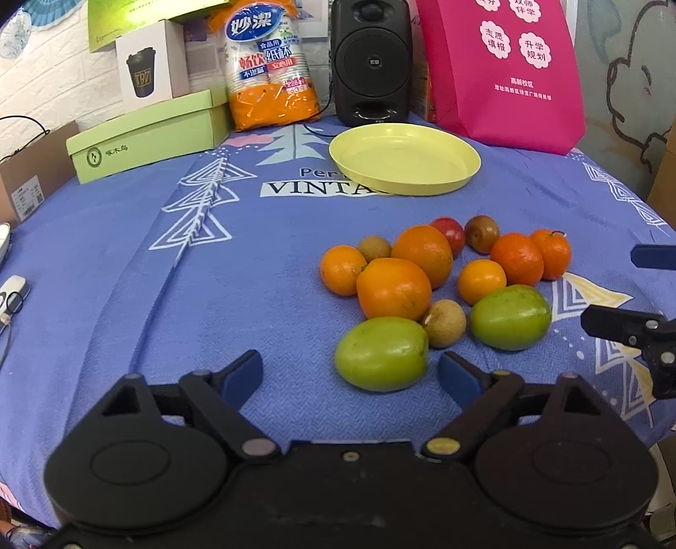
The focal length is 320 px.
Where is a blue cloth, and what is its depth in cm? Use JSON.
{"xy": [127, 275], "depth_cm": 20.0}
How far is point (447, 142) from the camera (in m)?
0.38
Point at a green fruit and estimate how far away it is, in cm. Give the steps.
Location: (382, 354)
Edge pixels: (334, 354), (428, 354)
Size in pixels = 428 − 334 = 94 px
Physical size ≈ 4.3 cm
Distance from the camera = focal length × physical size / size in pixels = 320 × 4.3 / 94 = 14.6 cm
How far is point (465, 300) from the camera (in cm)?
18.8
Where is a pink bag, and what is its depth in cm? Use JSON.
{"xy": [505, 72], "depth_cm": 39.4}
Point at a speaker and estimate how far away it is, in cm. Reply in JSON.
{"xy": [371, 63], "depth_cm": 41.6}
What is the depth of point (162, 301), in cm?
18.4
